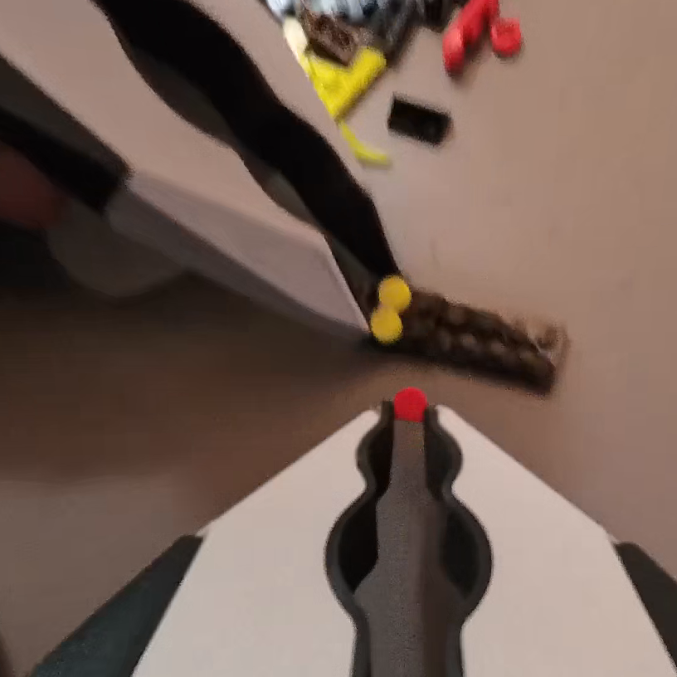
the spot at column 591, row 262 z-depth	176 millimetres
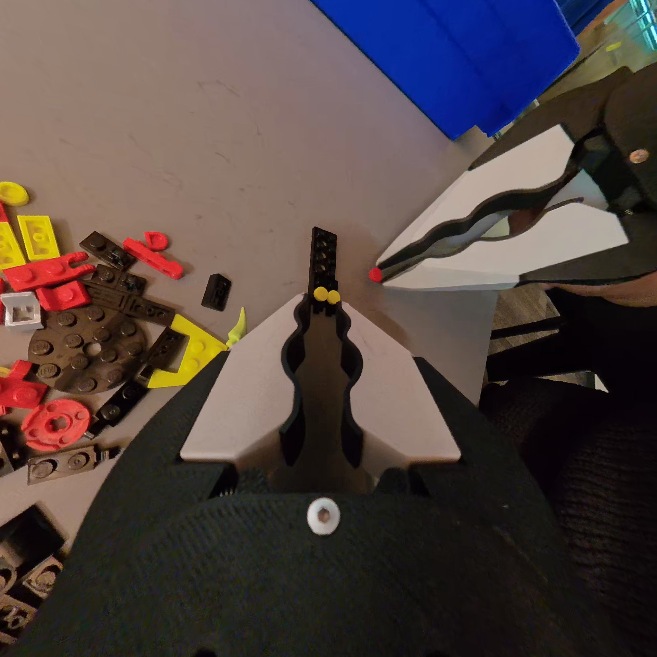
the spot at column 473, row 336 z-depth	236 millimetres
